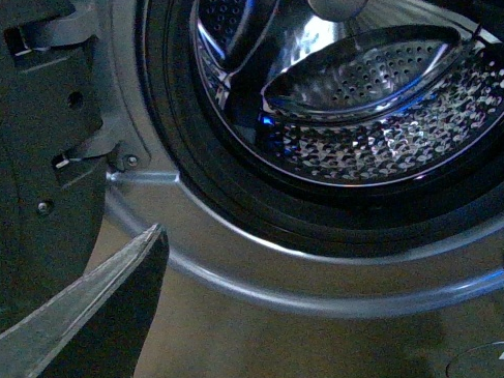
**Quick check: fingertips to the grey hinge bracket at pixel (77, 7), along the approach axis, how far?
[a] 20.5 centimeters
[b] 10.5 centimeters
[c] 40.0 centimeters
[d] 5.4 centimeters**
a

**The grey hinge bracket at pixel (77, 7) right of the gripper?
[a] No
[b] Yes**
a

